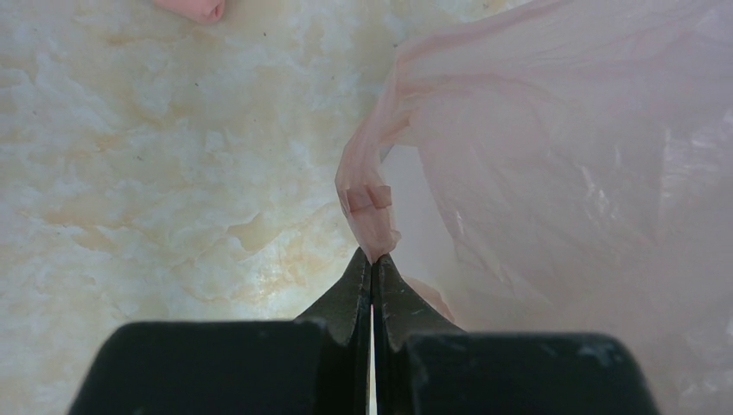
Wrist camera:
Give the range difference of the point at (302, 107) relative to the point at (168, 377). 10.9 in
camera to the point at (359, 267) distance pls 4.9 in
For this image, determine the depth of the point at (164, 200). 11.2 in
how far away is the point at (210, 284) from the camera in this shot 11.9 in
What is the distance between the camera and the point at (120, 77)? 10.4 in
Looking at this photo, what's the depth of the point at (43, 19)? 9.7 in
